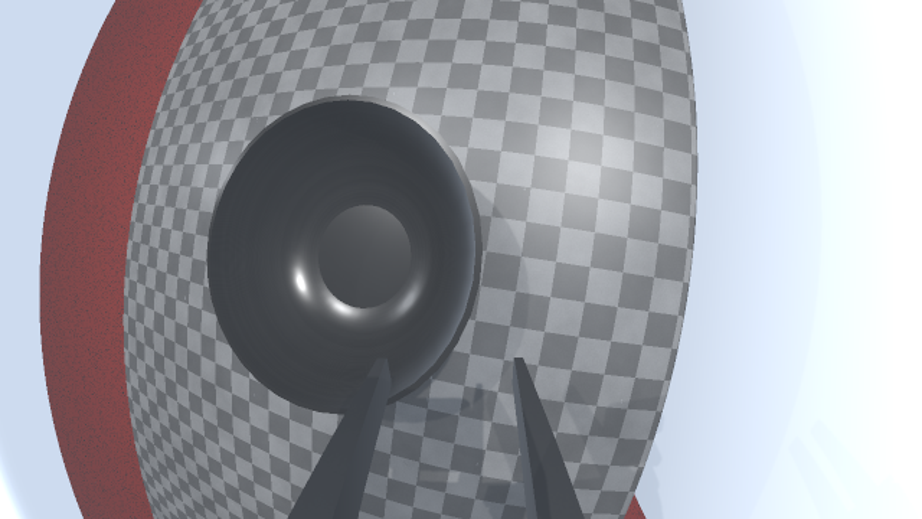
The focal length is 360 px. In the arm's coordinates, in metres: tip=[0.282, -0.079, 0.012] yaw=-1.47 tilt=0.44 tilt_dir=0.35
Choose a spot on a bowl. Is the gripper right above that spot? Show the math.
Bowl: pixel (345, 251)
Going straight down, the gripper lands at: (478, 332)
Offset right in the picture ≈ -0.084 m
Offset up in the picture ≈ 0.050 m
Picture right, in the arm's axes = (cos(yaw), sin(yaw)) = (cos(-1.47), sin(-1.47)) = (0.101, -0.995)
Picture up, in the arm's axes = (-sin(yaw), cos(yaw)) = (0.995, 0.101)
Move = offset right × picture right + offset up × picture up = -0.084 × (0.101, -0.995) + 0.050 × (0.995, 0.101) = (0.041, 0.089) m
New position = tip + move = (0.282, -0.079) + (0.041, 0.089) = (0.323, 0.010) m
Length of the move = √(0.041² + 0.089²) = 0.098 m
Lined up (within 0.02 m)? 0.098 ≥ 0.02, so no
